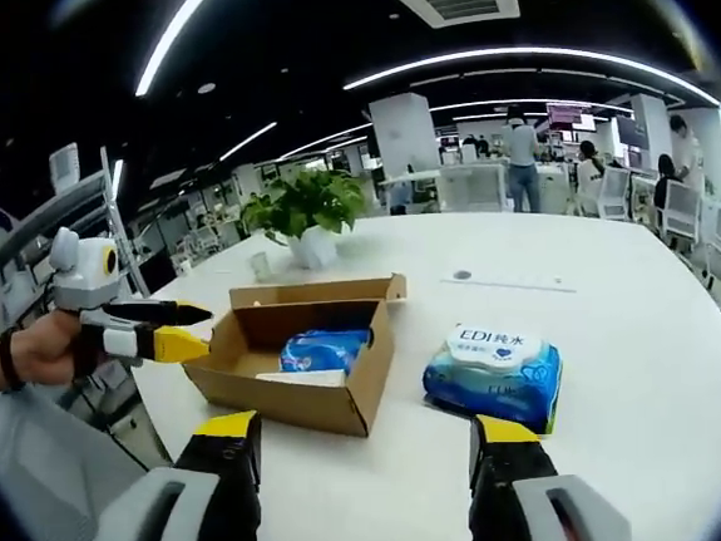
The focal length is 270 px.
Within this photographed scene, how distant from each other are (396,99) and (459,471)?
6.165 meters

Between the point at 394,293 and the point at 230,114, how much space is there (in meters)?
5.038

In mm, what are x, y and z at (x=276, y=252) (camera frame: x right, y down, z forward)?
(-379, -83, 1157)

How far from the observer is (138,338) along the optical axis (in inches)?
5.96

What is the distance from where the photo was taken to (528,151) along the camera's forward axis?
6.967ft

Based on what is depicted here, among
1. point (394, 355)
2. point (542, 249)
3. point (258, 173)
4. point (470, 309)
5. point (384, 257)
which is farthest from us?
point (258, 173)

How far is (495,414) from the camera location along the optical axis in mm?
222

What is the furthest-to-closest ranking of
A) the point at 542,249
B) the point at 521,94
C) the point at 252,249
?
the point at 521,94
the point at 252,249
the point at 542,249

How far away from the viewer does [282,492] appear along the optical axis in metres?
0.198

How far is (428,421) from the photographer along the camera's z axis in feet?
0.833

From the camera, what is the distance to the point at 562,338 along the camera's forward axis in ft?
0.971

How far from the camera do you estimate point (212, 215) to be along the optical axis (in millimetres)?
5215

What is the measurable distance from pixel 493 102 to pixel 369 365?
649.1cm

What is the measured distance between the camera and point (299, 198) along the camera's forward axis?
71.2 cm

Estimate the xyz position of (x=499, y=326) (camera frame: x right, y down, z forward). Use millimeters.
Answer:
(216, 84, 364)

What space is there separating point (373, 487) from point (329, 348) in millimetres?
178

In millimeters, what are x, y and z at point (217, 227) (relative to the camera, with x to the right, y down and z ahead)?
(-3023, -962, 5009)

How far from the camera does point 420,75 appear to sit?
13.436ft

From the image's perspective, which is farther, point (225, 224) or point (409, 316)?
point (225, 224)

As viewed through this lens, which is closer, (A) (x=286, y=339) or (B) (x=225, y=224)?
(A) (x=286, y=339)

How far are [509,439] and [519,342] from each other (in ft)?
0.698

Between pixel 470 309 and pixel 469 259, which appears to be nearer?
pixel 470 309

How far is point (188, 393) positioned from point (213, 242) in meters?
5.360
